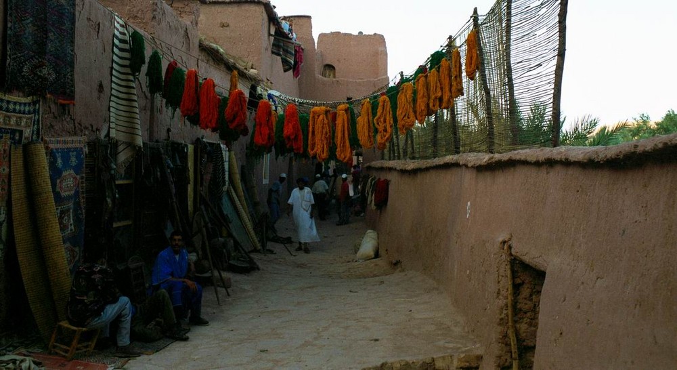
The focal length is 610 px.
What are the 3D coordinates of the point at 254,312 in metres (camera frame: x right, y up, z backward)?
(-0.92, -1.39, -6.71)

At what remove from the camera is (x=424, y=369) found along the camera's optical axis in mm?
4664

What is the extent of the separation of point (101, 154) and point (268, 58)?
11.5m

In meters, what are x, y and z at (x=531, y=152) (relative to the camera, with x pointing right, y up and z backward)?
(1.36, 0.23, -4.32)

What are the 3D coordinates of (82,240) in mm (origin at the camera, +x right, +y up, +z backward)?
(-2216, -477, -5305)

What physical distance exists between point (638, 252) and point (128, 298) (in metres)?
4.09

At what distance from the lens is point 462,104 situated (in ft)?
22.3

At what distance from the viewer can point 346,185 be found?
15781 millimetres

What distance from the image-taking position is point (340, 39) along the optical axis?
84.2 ft

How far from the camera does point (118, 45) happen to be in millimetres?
6340

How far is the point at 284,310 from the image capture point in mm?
6727

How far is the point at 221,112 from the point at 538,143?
459 cm

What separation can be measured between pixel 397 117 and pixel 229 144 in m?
3.41

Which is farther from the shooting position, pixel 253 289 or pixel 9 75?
pixel 253 289

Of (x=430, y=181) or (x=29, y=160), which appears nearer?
(x=29, y=160)

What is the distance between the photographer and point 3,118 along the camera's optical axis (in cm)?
431

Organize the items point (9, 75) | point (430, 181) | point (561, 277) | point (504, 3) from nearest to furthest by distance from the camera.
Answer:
point (561, 277)
point (9, 75)
point (504, 3)
point (430, 181)

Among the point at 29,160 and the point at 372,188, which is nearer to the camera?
the point at 29,160

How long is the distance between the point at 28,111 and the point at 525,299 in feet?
13.2

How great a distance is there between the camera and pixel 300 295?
7617 mm

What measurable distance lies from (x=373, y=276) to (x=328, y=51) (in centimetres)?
1770

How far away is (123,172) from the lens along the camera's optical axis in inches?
252

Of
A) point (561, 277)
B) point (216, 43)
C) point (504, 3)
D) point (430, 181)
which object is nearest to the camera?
point (561, 277)
